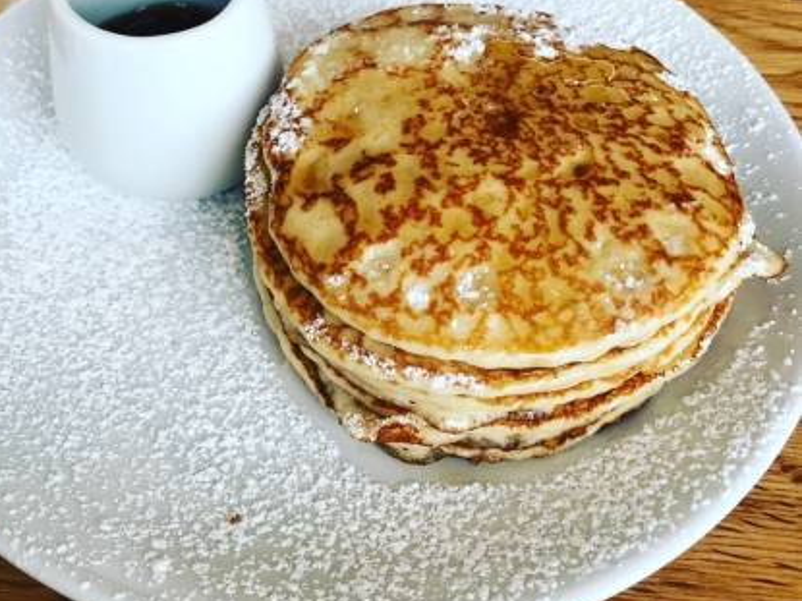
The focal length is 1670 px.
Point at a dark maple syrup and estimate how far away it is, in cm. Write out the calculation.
Position in the image: (159, 18)
Endpoints: (99, 26), (217, 10)
Span in pixels = sqrt((217 - 99)^2 + (26 - 10)^2) = 119 px
True span: about 3.3 cm
Depth = focal length * true span / span in pixels = 1670 * 3.3 / 119 = 46.3 cm
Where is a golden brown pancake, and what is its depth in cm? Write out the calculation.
Position in the image: (489, 228)
Endpoints: (246, 186), (775, 271)
Span in pixels = sqrt((775 - 246)^2 + (271 - 186)^2) = 536 px
True span: about 12.9 cm
Depth = focal length * true span / span in pixels = 1670 * 12.9 / 536 = 40.2 cm
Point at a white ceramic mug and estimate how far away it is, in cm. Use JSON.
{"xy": [161, 76], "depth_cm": 43.7}
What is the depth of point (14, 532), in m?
0.374
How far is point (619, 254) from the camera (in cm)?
39.3
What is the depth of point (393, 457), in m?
0.401
